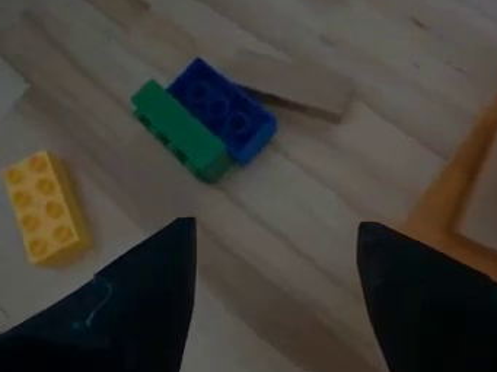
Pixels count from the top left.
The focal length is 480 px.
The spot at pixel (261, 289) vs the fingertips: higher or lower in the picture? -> Lower
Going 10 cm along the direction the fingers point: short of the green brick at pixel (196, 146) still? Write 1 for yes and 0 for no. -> 1
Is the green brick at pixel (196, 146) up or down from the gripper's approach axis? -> Down
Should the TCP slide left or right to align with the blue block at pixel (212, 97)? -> Left
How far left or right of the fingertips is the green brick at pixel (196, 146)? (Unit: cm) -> 3.4 cm to the left
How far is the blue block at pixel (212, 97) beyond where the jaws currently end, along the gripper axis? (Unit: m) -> Approx. 0.183 m
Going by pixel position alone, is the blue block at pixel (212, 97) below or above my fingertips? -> Above
